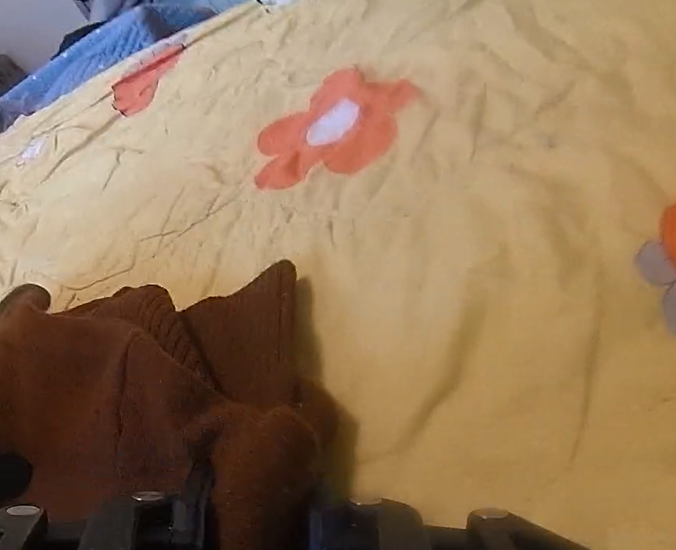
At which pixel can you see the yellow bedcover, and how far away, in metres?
(494, 53), 0.271 metres

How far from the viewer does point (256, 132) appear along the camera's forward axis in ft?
1.060

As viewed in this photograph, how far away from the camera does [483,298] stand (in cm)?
17.3

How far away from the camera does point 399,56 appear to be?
31.1cm

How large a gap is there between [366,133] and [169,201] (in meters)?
0.119

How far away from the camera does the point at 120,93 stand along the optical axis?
526 millimetres

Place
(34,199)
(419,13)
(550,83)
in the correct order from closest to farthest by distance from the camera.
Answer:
(550,83)
(419,13)
(34,199)

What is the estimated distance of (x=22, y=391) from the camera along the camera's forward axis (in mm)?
213

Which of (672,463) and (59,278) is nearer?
(672,463)

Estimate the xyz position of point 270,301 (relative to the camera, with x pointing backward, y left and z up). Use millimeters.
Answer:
(-197, 23, -9)

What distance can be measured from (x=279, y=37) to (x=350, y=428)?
351mm

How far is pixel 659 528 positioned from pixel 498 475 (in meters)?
0.044

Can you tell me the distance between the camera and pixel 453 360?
16.3 cm

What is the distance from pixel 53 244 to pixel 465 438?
1.044 ft

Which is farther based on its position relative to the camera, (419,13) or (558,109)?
(419,13)

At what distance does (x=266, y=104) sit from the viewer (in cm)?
34.5

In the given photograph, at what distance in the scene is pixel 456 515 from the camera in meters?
0.131

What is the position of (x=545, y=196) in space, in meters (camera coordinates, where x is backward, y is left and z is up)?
(-0.190, -0.073, 0.028)
